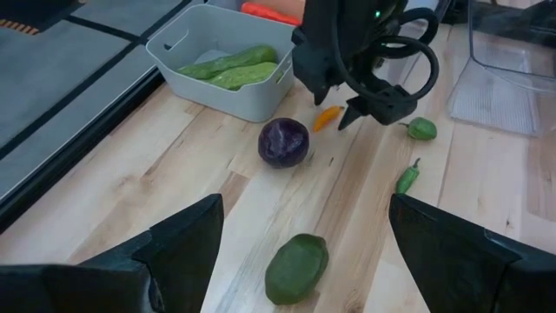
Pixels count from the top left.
### Suppose you list the objects from nearest to farthest relative to the camera. Is the dark green fruit seen at column 298, row 264 listed earlier than the small orange pepper seen at column 331, row 113?
yes

### If this photo were flipped upside down, would the dark green fruit seen at column 298, row 264 appear above the small orange pepper seen at column 331, row 113?
yes

### To separate the small orange pepper seen at column 331, row 113 from the gripper, is it good advice to move the small orange pepper seen at column 331, row 113 toward the camera image's right?
yes

